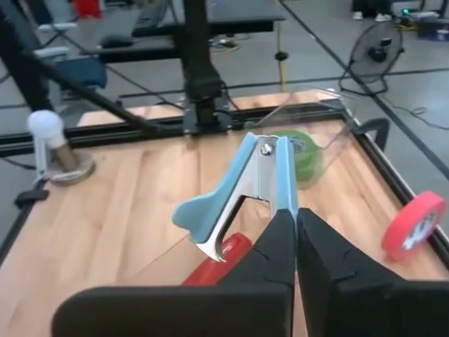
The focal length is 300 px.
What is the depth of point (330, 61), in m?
3.465
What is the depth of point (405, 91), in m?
2.851
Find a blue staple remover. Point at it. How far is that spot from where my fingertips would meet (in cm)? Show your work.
Where the fingertips would meet: pixel (294, 222), depth ≈ 10.9 cm
Blue staple remover: pixel (239, 191), depth ≈ 12.6 cm
Forward = object depth − fingertip depth = 12.6 − 10.9 = 1.7 cm
Right of the fingertips ≈ -2.1 cm
Down from the fingertips ≈ -1.0 cm
Total distance = √(forward² + right² + down²) = √(1.7² + (-2.1)² + (-1.0)²) = 2.9 cm
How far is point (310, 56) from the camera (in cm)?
357.8
